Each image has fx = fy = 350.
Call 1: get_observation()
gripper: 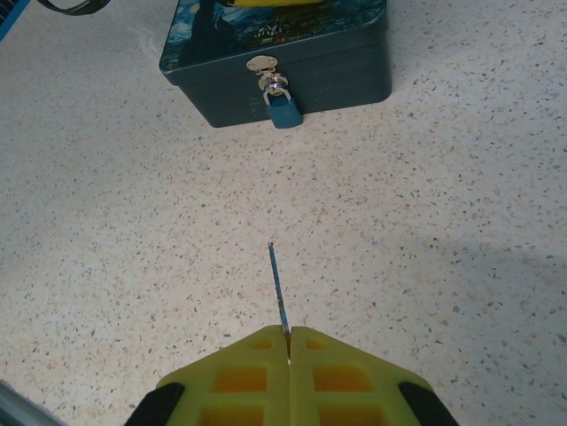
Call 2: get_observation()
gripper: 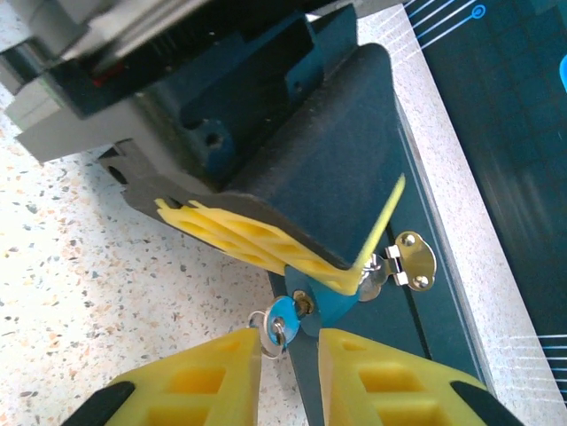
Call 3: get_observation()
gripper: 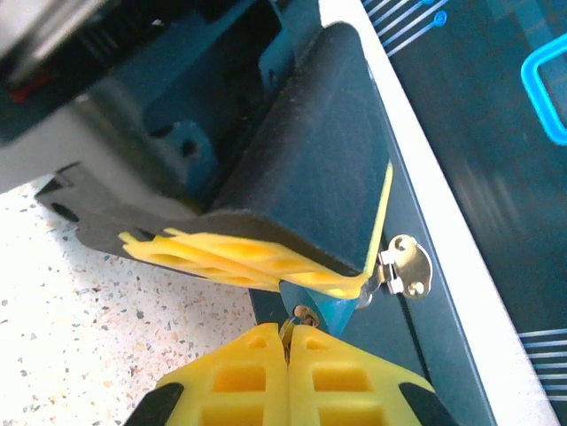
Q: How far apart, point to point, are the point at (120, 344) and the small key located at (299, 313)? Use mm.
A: 99
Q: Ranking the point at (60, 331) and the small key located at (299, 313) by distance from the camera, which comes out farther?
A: point at (60, 331)
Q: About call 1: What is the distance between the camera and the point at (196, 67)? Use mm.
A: 257
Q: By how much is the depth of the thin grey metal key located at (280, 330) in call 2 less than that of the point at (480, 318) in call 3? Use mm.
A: 365
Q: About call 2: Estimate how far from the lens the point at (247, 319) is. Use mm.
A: 196
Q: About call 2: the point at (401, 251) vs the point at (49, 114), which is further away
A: point at (401, 251)
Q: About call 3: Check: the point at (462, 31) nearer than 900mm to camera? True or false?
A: True.
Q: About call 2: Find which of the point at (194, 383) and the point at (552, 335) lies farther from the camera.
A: point at (552, 335)
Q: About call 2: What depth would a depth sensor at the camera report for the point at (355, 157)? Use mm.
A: 78
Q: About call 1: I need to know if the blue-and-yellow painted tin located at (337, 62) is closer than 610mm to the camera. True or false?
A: True.
